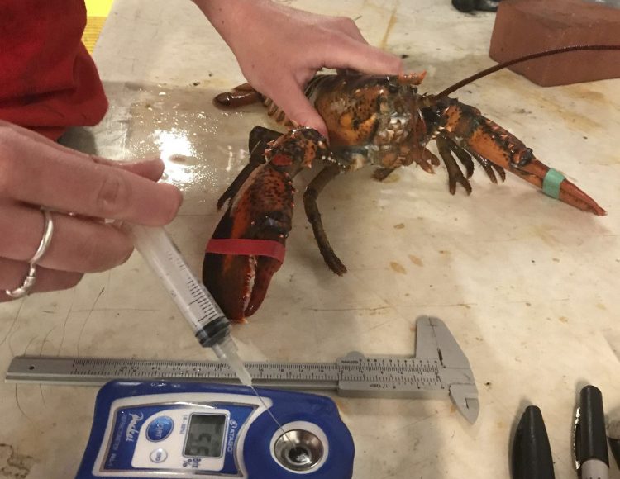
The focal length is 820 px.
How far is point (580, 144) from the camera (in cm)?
53.8
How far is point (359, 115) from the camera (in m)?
0.459
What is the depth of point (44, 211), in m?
0.291
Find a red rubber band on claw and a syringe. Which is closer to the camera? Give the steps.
Red rubber band on claw: pixel (246, 247), depth ≈ 39.3 cm
Syringe: pixel (189, 296), depth ≈ 32.9 cm
Depths: 32.9 < 39.3
Closer: syringe
